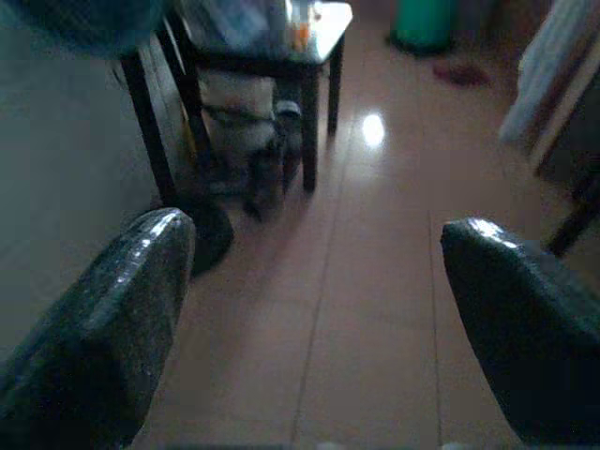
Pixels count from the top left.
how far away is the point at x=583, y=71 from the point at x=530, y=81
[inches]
about 7.2 inches
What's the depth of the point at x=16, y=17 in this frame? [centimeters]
about 56.1 centimeters
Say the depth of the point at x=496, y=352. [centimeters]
about 7.7 centimeters
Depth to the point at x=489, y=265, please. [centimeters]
about 7.7 centimeters
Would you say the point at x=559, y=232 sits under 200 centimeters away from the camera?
yes
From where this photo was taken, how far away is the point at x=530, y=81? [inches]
about 49.0 inches
